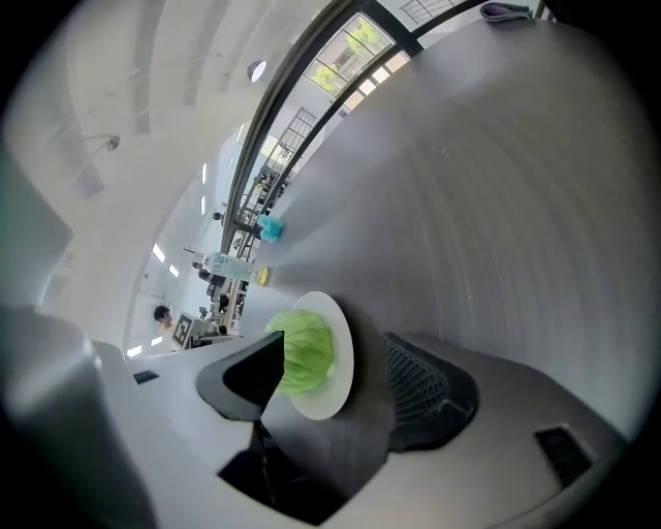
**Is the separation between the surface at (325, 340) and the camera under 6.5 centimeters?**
no

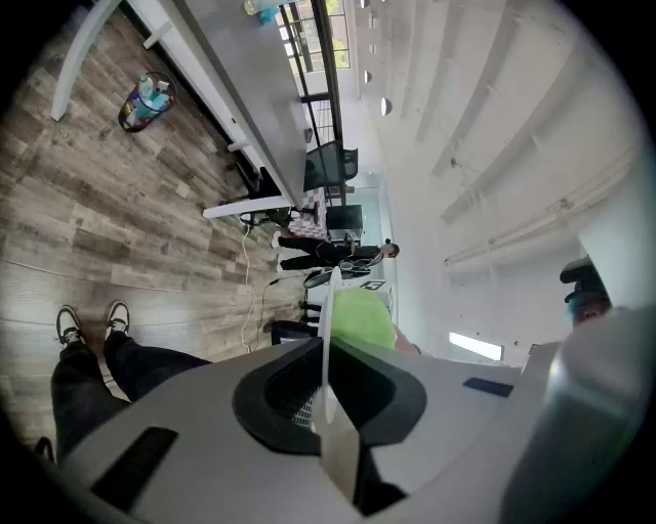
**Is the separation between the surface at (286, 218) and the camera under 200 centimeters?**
yes

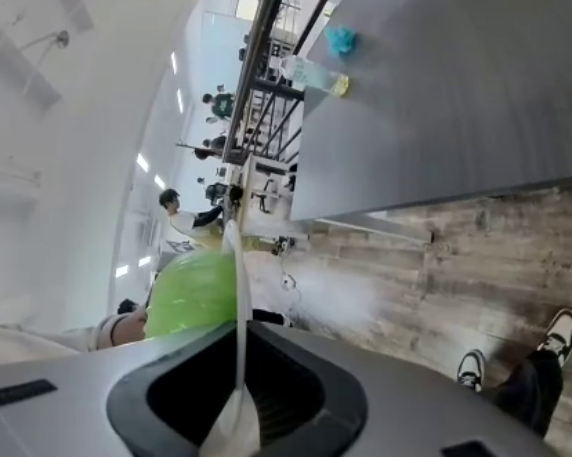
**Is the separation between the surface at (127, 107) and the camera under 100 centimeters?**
no

